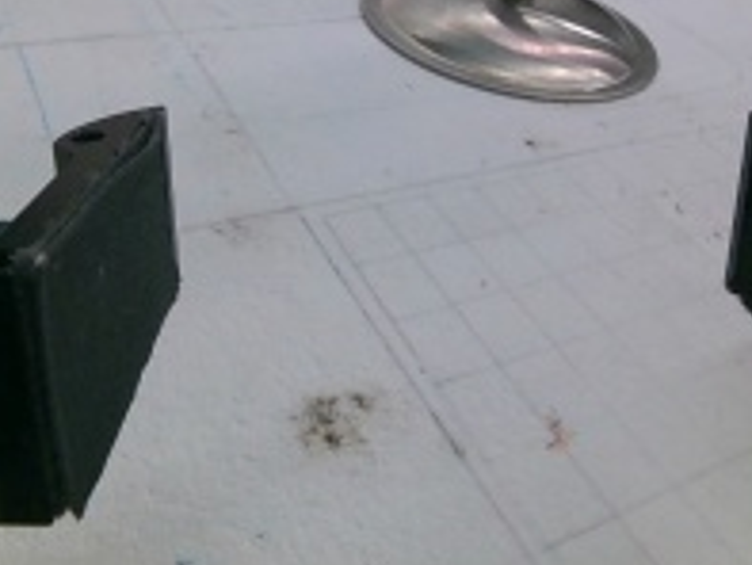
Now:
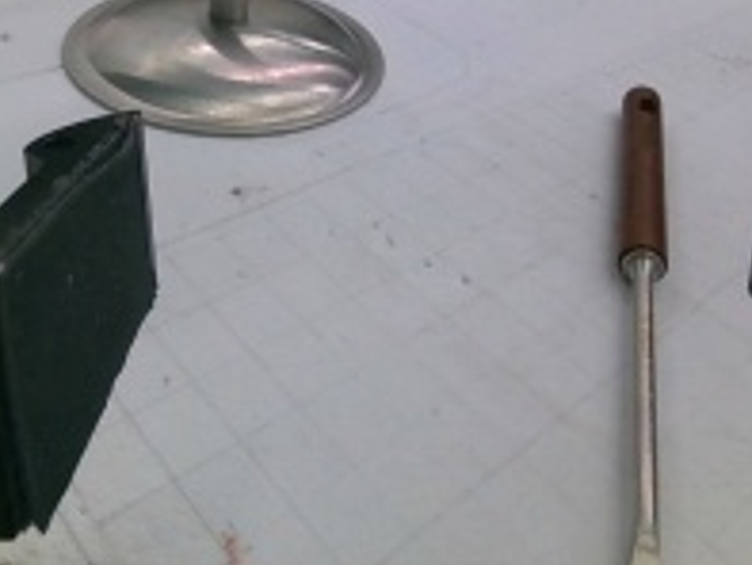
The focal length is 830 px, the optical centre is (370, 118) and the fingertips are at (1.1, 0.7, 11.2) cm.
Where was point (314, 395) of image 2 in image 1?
[621, 322]
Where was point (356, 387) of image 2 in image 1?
[660, 324]
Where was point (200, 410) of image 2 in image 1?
[516, 313]
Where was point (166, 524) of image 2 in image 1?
[495, 398]
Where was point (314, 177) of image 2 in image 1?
[601, 143]
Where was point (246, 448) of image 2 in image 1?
[561, 352]
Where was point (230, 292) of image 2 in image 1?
[533, 223]
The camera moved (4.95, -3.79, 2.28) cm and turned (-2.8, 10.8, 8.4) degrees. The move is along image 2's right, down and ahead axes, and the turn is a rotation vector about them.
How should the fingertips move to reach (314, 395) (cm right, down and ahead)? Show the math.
Match in image 1: (621, 322)
Lens distortion: small
Without the rotation = (621, 322) rotated by (2.8, -10.8, -8.4) degrees = (479, 247)
Shift in x = 479 - 314 = 165 px
Pixels from centre = 479 - 370 = 109 px
Depth = (focal length * move right - pixels from centre * move ahead) / shift = (830 * 4.95 - 109 * 2.28) / 165 = (4108.5 - 248.52) / 165 = 3859.98 / 165 = 23.4 cm
Right of the camera = (x - centre x) * depth / focal length = (314 - 370) * 23.4 / 830 = -1.6 cm
Down from the camera = (y - centre y) * depth / focal length = (395 - 118) * 23.4 / 830 = 7.8 cm
From the fingertips = (right, down, depth) - fingertips = (-1.6, 7.8, 23.4) - (1.1, 0.7, 11.2) = (-2.7, 7.1, 12.2) cm
Between the fingers? no
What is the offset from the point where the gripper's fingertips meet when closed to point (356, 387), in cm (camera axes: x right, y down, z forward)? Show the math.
Match in image 1: (660, 324)
Lens distortion: small
Without the rotation = (660, 324) rotated by (2.8, -10.8, -8.4) degrees = (514, 242)
Shift in x = 514 - 356 = 158 px
Pixels from centre = 514 - 370 = 144 px
Depth = (focal length * move right - pixels from centre * move ahead) / shift = (830 * 4.95 - 144 * 2.28) / 158 = (4108.5 - 328.32) / 158 = 3780.18 / 158 = 23.9 cm
Right of the camera = (x - centre x) * depth / focal length = (356 - 370) * 23.9 / 830 = -0.4 cm
Down from the camera = (y - centre y) * depth / focal length = (387 - 118) * 23.9 / 830 = 7.7 cm
From the fingertips = (right, down, depth) - fingertips = (-0.4, 7.7, 23.9) - (1.1, 0.7, 11.2) = (-1.5, 7.0, 12.7) cm
Between the fingers? no
